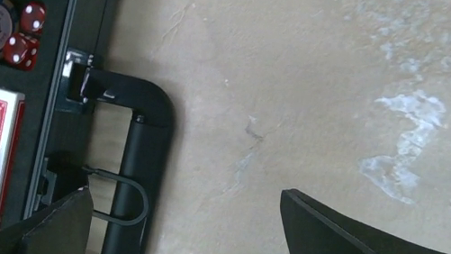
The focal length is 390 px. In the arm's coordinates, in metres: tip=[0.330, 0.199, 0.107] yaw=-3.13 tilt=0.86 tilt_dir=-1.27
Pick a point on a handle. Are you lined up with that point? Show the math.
Handle: at (114, 88)
Where the gripper would land, going straight down: (237, 168)
Gap right in the picture ~ -0.062 m
Gap up in the picture ~ 0.048 m
Picture right, in the arm's axes = (cos(yaw), sin(yaw)) = (cos(-3.13), sin(-3.13)) = (-1.000, -0.012)
Picture up, in the arm's axes = (-sin(yaw), cos(yaw)) = (0.012, -1.000)
Move = gap right * picture right + gap up * picture up = -0.062 * (-1.000, -0.012) + 0.048 * (0.012, -1.000) = (0.063, -0.047) m
Goal = tip + move = (0.330, 0.199) + (0.063, -0.047) = (0.393, 0.152) m
Distance to move = sqrt(0.063**2 + (-0.047)**2) = 0.079 m
Lined up (within 0.02 m)? 0.079 >= 0.02, so no
